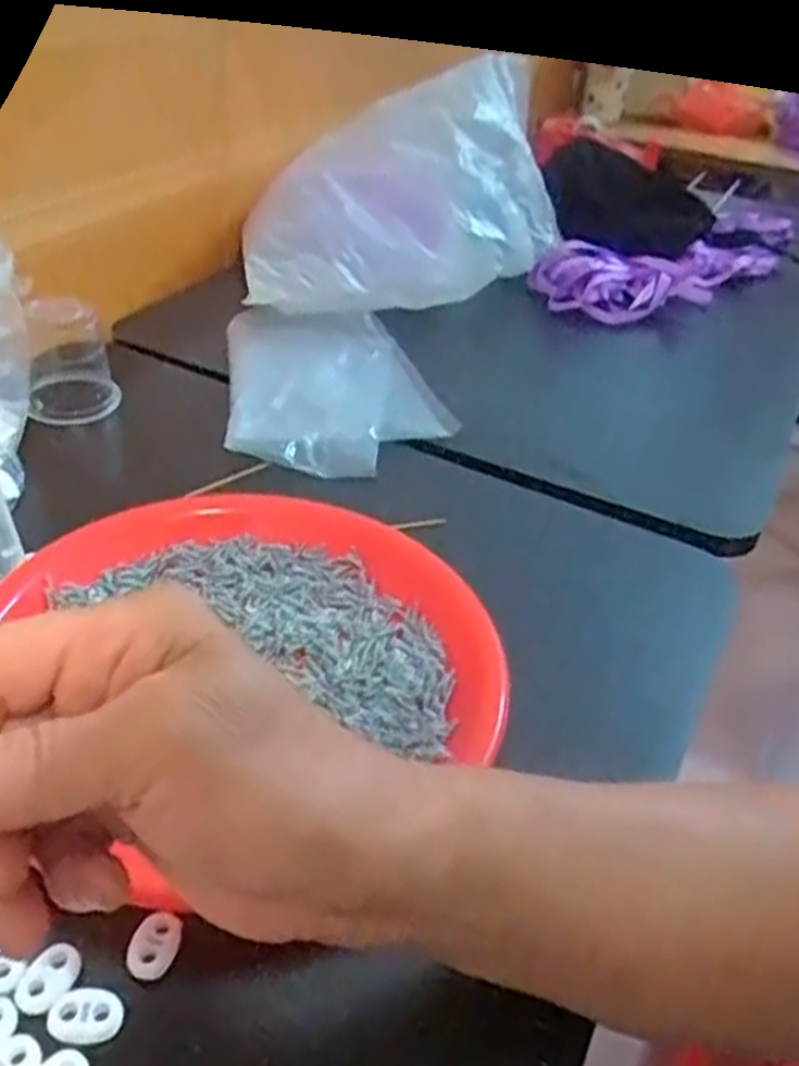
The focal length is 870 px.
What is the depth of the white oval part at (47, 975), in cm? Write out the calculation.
Endpoints: (18, 1008), (77, 950)
True span ≈ 2.7 cm
Span in pixels = √((77 − 18)² + (1008 − 950)²) = 83 px
Distance from the camera = focal length × true span ÷ span in pixels = 870 × 2.7 ÷ 83 = 28.3 cm
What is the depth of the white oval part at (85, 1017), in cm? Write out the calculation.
Endpoints: (47, 1017), (124, 1017)
True span ≈ 2.4 cm
Span in pixels = 124 − 47 = 77 px
Distance from the camera = focal length × true span ÷ span in pixels = 870 × 2.4 ÷ 77 = 27.1 cm
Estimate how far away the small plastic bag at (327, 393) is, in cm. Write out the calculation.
Endpoints: (227, 423), (459, 423)
True span ≈ 16.0 cm
Span in pixels = 459 − 227 = 232 px
Distance from the camera = focal length × true span ÷ span in pixels = 870 × 16.0 ÷ 232 = 60.0 cm
